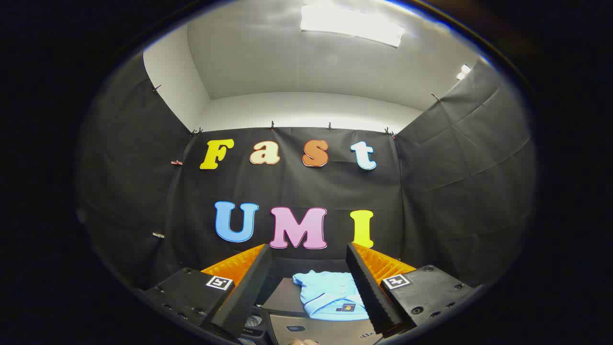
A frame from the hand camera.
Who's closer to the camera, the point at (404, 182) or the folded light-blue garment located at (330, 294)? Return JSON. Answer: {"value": "folded light-blue garment located at (330, 294)"}
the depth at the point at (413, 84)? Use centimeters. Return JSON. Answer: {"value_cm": 176.4}
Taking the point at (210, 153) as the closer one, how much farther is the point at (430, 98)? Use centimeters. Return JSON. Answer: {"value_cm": 79.2}
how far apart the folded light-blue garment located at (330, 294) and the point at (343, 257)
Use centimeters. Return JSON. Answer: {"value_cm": 54.6}
